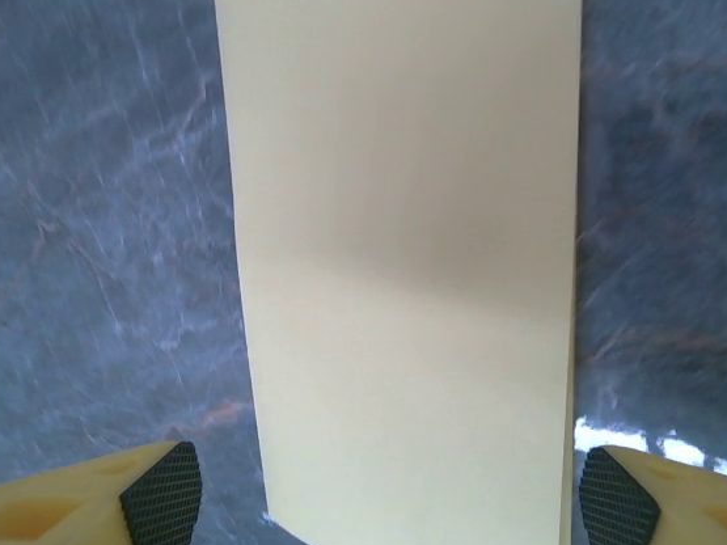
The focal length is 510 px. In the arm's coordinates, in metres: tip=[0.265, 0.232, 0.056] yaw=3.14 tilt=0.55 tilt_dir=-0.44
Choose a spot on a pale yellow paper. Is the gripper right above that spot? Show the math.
Pale yellow paper: pixel (402, 97)
Where the gripper would land: (469, 380)
Offset right in the picture ~ -0.019 m
Offset up in the picture ~ 0.068 m
Picture right, in the arm's axes = (cos(yaw), sin(yaw)) = (cos(3.14), sin(3.14)) = (-1.000, 0.002)
Picture up, in the arm's axes = (-sin(yaw), cos(yaw)) = (-0.002, -1.000)
Move = offset right * picture right + offset up * picture up = -0.019 * (-1.000, 0.002) + 0.068 * (-0.002, -1.000) = (0.019, -0.068) m
Target = tip + move = (0.265, 0.232) + (0.019, -0.068) = (0.284, 0.164) m
Length of the move = sqrt(0.019**2 + (-0.068)**2) = 0.071 m
Lined up (within 0.02 m)? 0.071 >= 0.02, so no
